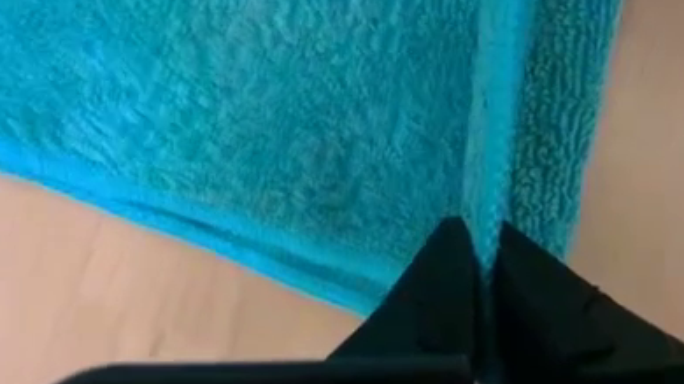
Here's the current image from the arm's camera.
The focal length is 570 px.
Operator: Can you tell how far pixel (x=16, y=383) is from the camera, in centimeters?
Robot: Pixel (x=16, y=383) sits about 13.3 centimetres away.
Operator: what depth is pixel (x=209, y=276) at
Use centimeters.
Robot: 12.9 centimetres or so.
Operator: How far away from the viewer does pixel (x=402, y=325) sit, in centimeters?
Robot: That's 6.6 centimetres.
